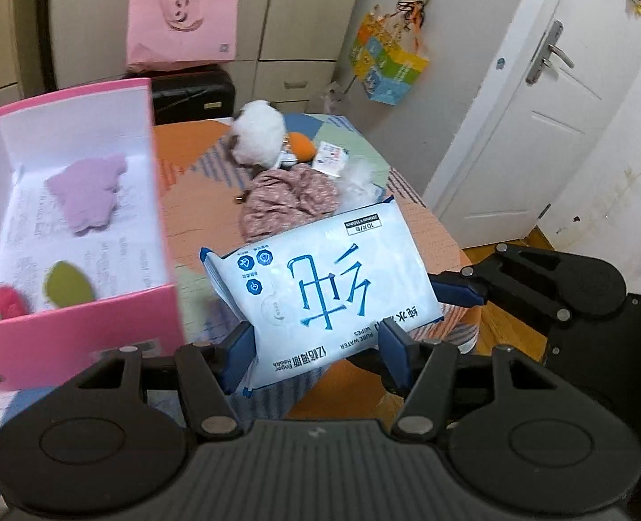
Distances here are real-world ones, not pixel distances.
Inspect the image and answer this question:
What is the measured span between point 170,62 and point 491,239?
1.470 metres

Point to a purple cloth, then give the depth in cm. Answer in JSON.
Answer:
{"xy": [87, 197], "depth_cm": 28.3}

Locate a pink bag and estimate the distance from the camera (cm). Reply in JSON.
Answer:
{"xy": [181, 23], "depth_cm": 67.5}

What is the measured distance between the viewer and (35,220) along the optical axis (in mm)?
266

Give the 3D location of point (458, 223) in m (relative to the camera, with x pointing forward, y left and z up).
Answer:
(1.199, -0.529, 0.140)

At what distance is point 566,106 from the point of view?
834 mm

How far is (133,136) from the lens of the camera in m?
0.340

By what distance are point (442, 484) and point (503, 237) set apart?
1668 mm

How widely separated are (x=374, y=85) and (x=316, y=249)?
0.889 meters

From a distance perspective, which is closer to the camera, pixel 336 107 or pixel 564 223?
pixel 336 107

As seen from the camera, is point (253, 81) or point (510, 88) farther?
point (253, 81)

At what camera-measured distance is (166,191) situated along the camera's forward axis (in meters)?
0.346

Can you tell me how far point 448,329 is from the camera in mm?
349

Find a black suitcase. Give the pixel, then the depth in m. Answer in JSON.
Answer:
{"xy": [195, 94], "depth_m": 0.783}

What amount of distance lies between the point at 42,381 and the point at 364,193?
353 mm

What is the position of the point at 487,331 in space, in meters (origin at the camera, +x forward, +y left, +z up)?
(1.178, -0.652, -0.280)

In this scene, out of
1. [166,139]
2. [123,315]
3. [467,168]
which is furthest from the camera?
[467,168]

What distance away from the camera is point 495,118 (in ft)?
2.612

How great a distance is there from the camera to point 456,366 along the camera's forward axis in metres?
0.088

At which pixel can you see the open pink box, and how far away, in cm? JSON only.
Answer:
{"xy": [65, 323], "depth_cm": 13.4}

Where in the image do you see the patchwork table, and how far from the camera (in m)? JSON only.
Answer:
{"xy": [195, 153], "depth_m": 0.399}

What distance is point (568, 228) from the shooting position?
52.77 inches

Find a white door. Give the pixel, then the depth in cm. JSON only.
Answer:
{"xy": [535, 108], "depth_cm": 80.6}
